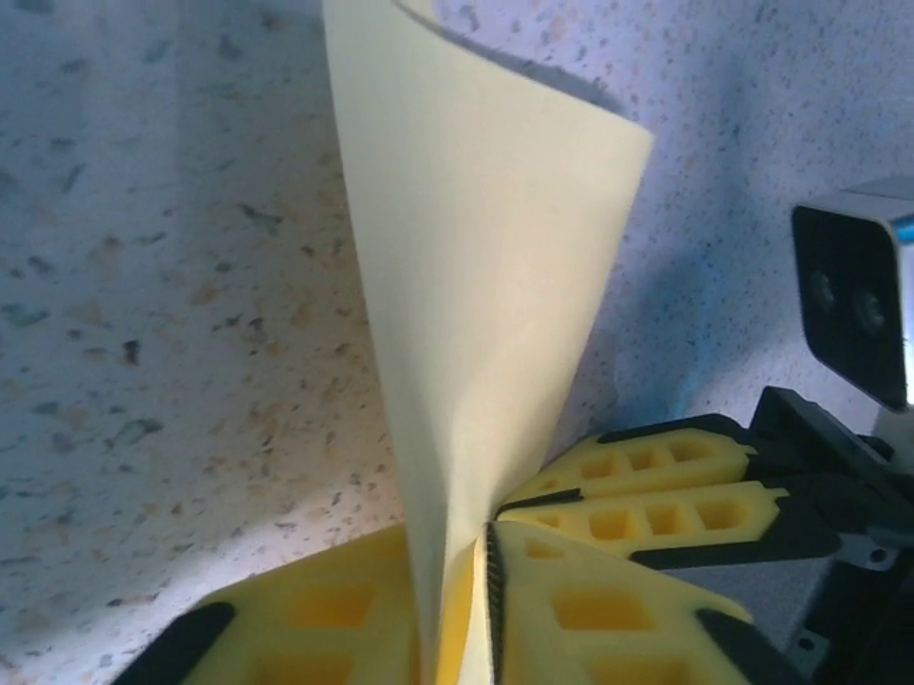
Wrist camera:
how far is the hand from the paper sheet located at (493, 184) at the finger tips
[a] 0.07 metres
[b] 0.02 metres
[c] 0.04 metres
-> a
